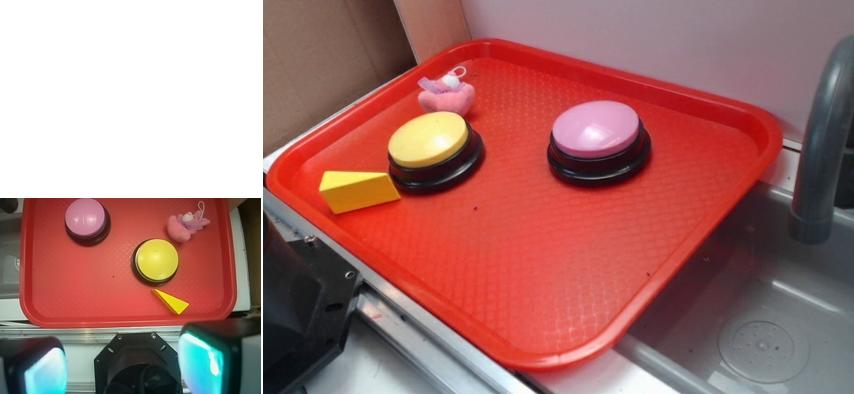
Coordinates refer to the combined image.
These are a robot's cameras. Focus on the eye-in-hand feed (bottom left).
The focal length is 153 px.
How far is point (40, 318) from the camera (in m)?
0.274
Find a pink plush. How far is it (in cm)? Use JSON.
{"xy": [181, 227], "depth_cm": 27.0}
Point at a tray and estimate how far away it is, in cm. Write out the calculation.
Position in the image: (122, 308)
Endpoints: (20, 253), (234, 253)
Size in pixels = 234 - 20 = 214 px
True size: about 40.6 cm
Distance from the camera = focal length * true size / size in pixels = 153 * 40.6 / 214 = 29.0 cm
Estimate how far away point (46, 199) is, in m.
0.293
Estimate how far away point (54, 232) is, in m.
0.289
